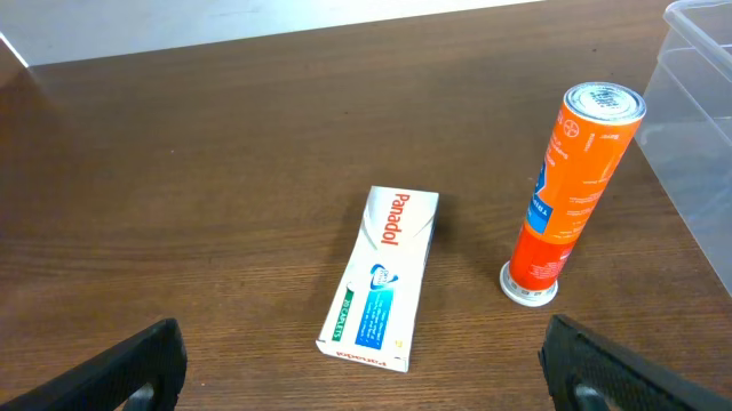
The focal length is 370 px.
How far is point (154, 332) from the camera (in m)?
0.084
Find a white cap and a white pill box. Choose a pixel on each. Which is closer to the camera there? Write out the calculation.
White cap: at (532, 298), depth ~ 22.7 cm
White pill box: at (367, 331), depth ~ 20.3 cm
Compare the depths: 20.3 < 22.7
Closer to the camera: white pill box
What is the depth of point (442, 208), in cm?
29.2
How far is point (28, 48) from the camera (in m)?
0.579
